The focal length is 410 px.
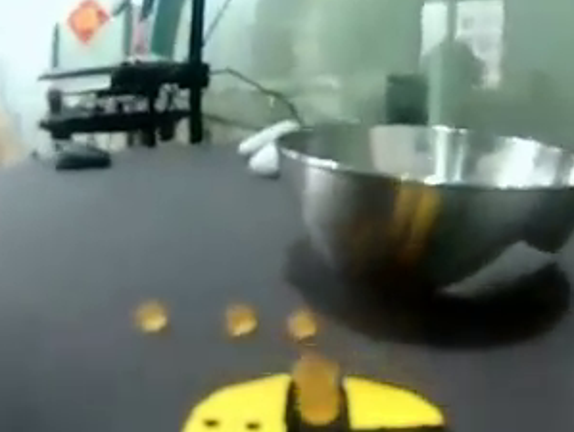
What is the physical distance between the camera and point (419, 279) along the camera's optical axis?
17.7 centimetres

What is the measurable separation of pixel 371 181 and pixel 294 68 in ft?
3.036

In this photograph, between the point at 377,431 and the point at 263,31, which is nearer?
the point at 377,431

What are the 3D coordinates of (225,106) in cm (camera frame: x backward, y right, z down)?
(-138.4, -22.1, -38.5)

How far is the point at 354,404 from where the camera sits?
9.6 centimetres

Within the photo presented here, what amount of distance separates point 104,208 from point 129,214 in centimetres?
3.7

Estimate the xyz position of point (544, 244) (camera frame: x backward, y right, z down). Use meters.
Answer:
(-0.156, 0.116, 0.015)

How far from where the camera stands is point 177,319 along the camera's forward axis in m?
0.215

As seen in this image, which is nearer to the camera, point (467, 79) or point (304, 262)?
point (304, 262)

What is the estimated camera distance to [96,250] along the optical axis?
0.294 meters

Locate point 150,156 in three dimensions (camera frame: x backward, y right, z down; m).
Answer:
(-0.650, -0.231, -0.098)

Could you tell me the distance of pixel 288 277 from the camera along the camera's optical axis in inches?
10.45

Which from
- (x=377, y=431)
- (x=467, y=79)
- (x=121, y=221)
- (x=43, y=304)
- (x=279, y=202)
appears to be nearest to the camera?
(x=377, y=431)

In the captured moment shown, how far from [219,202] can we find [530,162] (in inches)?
11.77

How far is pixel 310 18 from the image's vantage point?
90.2 centimetres

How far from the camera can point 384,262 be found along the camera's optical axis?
18.1 cm

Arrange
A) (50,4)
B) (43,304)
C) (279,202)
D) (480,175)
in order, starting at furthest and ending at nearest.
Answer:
(50,4)
(279,202)
(480,175)
(43,304)

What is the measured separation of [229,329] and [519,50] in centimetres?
54.5

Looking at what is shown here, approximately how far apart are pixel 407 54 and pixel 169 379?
68.4cm

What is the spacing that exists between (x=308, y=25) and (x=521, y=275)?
2.945ft

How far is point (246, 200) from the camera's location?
427 millimetres

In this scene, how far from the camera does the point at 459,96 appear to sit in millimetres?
602

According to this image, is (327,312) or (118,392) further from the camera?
(327,312)
